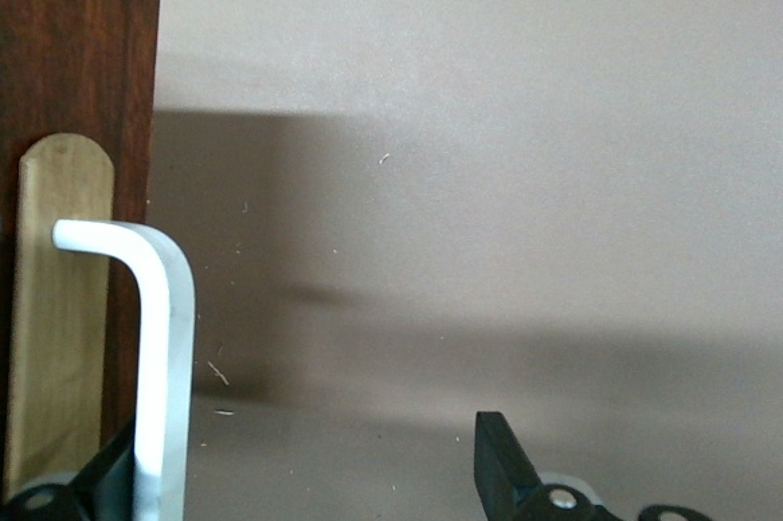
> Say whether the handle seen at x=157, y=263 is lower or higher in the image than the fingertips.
In the image, the handle seen at x=157, y=263 appears higher than the fingertips.
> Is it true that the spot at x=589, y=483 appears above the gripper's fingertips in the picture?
No.
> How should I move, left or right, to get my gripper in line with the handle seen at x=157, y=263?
Confirmed: left.
